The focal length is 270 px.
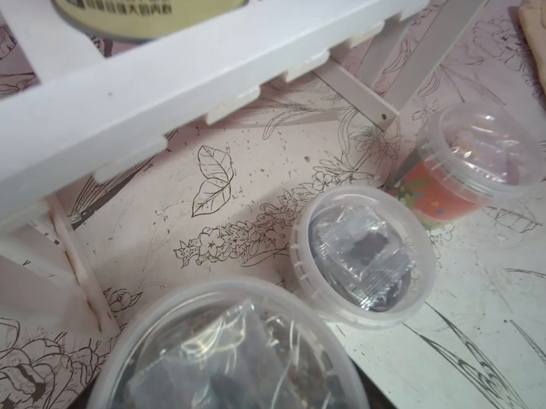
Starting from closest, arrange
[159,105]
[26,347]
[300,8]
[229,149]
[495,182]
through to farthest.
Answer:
[159,105] → [300,8] → [26,347] → [495,182] → [229,149]

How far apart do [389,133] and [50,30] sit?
268 millimetres

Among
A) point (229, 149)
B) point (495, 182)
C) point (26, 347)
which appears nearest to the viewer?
point (26, 347)

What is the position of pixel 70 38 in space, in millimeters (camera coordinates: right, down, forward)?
(-64, -49, 76)

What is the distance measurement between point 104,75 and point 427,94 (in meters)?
0.335

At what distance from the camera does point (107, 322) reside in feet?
0.483

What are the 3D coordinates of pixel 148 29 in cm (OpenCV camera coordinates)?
(-3.8, -5.0, 7.6)

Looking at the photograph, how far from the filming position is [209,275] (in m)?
0.179

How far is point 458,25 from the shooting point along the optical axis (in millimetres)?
197

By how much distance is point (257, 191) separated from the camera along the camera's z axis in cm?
21.7

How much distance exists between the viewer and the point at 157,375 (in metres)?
0.062

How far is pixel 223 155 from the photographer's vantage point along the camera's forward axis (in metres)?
0.227

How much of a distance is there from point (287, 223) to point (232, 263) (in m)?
0.052

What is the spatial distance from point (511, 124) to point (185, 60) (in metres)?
0.222

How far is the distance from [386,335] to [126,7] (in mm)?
211

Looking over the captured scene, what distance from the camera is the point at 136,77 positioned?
0.059 meters

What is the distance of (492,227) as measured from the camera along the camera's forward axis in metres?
0.245

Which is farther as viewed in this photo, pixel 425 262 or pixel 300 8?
pixel 425 262

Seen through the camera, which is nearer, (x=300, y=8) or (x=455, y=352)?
(x=300, y=8)

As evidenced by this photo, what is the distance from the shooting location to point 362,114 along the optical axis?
281mm

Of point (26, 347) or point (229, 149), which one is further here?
point (229, 149)

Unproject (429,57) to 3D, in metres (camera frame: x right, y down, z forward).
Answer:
(0.114, -0.102, 0.219)

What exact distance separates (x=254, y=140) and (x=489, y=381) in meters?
0.226
